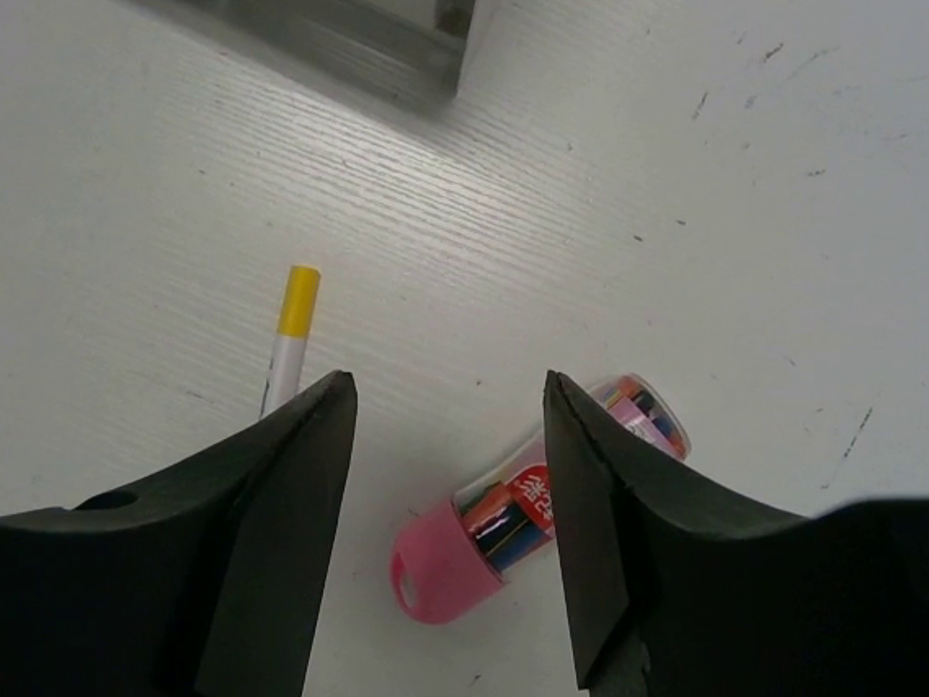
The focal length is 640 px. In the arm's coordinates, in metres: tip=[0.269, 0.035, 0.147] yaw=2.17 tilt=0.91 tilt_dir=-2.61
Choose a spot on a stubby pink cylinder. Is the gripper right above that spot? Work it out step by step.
Stubby pink cylinder: pixel (516, 526)
Spot straight below the gripper: (435, 360)
Error right in the image ~ 0.031 m
Error up in the image ~ -0.064 m
Image right, in the arm's axes = (cos(yaw), sin(yaw)) = (cos(2.17), sin(2.17)) = (-0.564, 0.826)
Image up, in the arm's axes = (-sin(yaw), cos(yaw)) = (-0.826, -0.564)
Move = error right * image right + error up * image up = 0.031 * (-0.564, 0.826) + (-0.064) * (-0.826, -0.564) = (0.035, 0.062) m
Target = tip + move = (0.269, 0.035) + (0.035, 0.062) = (0.304, 0.097) m
Length of the move = sqrt(0.035**2 + 0.062**2) = 0.071 m
Lined up (within 0.02 m)? 0.071 >= 0.02, so no
